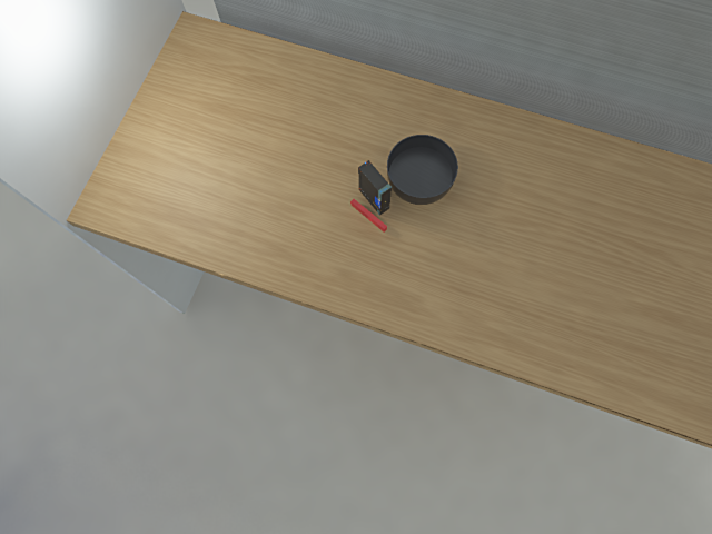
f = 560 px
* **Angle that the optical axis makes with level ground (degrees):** 72°
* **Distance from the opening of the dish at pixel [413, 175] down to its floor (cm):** 4.2cm
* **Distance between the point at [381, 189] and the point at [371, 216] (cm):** 9.0cm
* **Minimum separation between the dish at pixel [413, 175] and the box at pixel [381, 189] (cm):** 2.7cm
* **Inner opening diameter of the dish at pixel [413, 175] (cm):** 14.4cm
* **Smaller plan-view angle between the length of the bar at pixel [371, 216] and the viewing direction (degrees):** 44°
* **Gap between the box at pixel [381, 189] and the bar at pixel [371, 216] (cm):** 1.4cm
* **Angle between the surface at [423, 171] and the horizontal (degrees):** 0°
